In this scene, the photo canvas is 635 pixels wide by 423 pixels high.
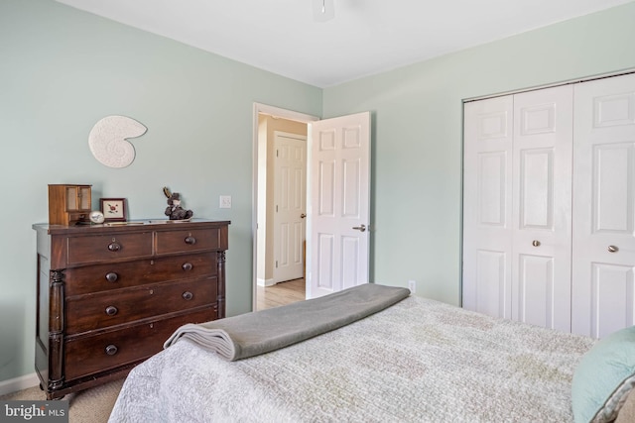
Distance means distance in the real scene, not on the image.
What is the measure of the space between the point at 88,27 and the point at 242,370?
2.58 m

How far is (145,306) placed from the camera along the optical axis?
7.30ft

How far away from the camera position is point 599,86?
244 centimetres

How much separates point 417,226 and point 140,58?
8.87 feet

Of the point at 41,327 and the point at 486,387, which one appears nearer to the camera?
the point at 486,387

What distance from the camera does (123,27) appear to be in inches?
102

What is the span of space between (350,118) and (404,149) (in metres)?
0.65

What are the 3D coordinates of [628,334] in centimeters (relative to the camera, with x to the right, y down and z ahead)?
(84, 33, 95)

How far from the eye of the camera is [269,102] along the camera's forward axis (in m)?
3.55

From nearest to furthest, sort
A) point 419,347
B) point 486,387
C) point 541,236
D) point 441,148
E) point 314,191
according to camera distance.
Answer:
point 486,387
point 419,347
point 541,236
point 441,148
point 314,191

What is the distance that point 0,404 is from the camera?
1834mm

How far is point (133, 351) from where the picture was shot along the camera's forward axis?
218 cm

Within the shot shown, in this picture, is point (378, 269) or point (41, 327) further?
point (378, 269)

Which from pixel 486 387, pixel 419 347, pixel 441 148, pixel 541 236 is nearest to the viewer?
pixel 486 387

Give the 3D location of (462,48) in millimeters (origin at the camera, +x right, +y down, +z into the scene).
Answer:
(1236, -1392, 2998)

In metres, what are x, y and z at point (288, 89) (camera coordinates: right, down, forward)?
(-0.31, -1.30, 3.74)

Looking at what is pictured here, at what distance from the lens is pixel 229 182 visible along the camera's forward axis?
324 centimetres

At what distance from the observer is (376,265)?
3650mm

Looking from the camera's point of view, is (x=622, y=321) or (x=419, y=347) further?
(x=622, y=321)

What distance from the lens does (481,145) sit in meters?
2.97

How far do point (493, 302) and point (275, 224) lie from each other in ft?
9.85

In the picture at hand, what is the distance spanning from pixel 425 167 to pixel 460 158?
1.08 feet

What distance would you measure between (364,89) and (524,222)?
2022mm
